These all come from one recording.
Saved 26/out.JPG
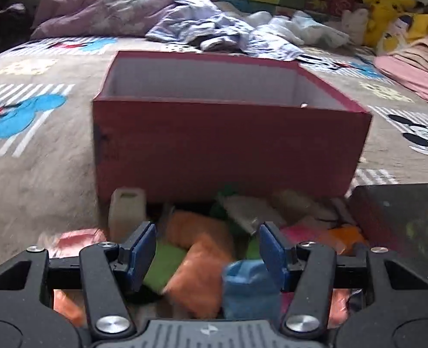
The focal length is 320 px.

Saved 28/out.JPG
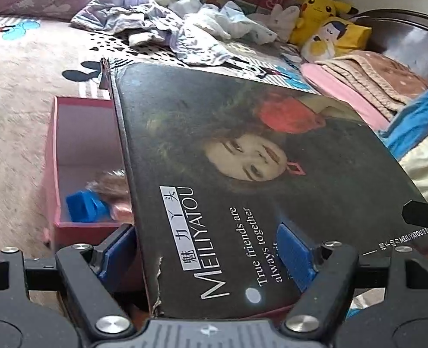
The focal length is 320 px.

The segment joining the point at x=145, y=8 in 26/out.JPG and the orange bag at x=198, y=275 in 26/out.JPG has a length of 114 cm.
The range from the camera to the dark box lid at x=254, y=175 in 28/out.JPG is 16 cm.
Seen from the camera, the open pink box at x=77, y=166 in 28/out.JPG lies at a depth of 41 cm.
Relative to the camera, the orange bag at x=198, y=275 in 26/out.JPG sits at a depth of 21 cm.
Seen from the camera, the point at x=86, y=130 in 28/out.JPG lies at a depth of 38 cm.
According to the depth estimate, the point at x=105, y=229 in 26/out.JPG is 27 cm from the camera.
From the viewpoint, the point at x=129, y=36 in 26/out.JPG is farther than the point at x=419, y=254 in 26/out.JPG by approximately 84 cm.
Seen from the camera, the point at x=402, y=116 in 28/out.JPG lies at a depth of 84 cm.
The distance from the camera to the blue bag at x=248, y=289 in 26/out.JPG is 21 cm.
